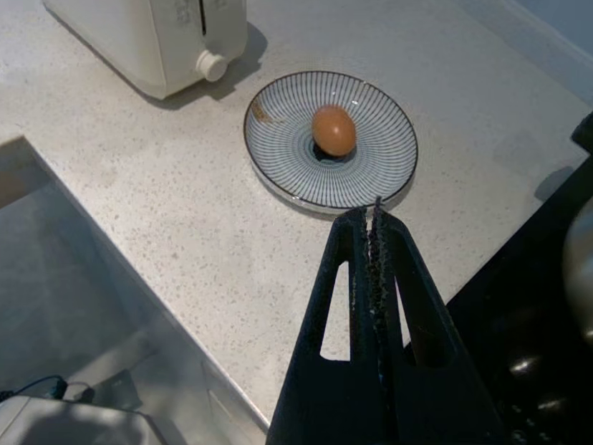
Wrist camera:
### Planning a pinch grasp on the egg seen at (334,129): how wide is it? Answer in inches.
It's about 1.7 in across.

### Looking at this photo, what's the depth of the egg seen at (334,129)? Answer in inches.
Depth: 18.0 in.

